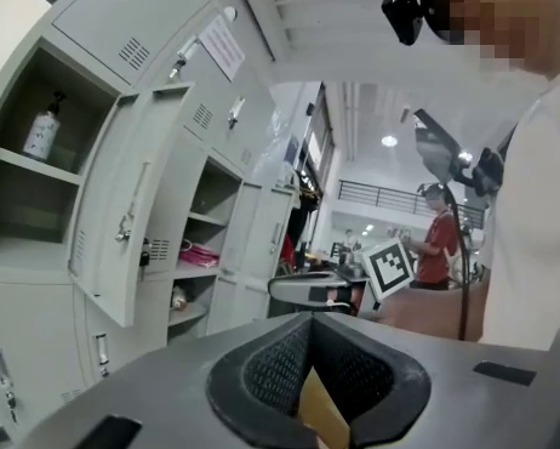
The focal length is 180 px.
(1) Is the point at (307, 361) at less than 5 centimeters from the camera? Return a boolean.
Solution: False
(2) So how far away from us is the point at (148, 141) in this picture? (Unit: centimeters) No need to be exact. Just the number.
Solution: 28
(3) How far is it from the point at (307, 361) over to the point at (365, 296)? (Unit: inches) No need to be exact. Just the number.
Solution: 6
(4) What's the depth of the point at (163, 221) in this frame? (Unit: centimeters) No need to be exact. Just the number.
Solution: 53
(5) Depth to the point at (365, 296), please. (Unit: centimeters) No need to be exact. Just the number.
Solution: 20
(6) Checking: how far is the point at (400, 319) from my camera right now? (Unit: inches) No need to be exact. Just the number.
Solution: 8
